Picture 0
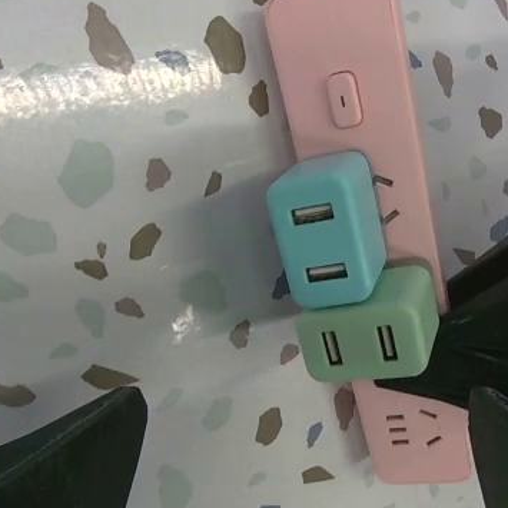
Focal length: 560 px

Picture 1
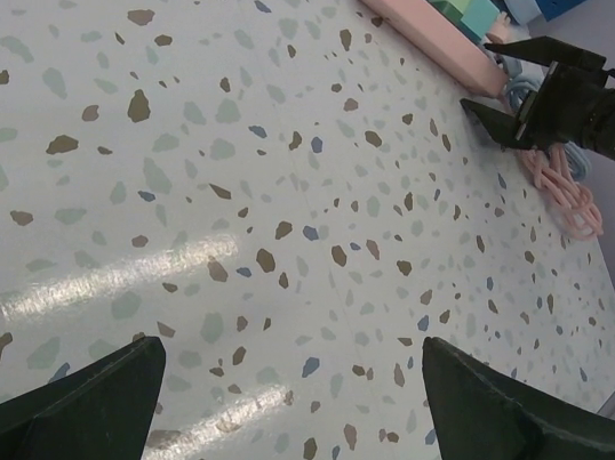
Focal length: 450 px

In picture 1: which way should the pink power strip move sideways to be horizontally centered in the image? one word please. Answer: Left
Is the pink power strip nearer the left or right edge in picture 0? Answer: Right
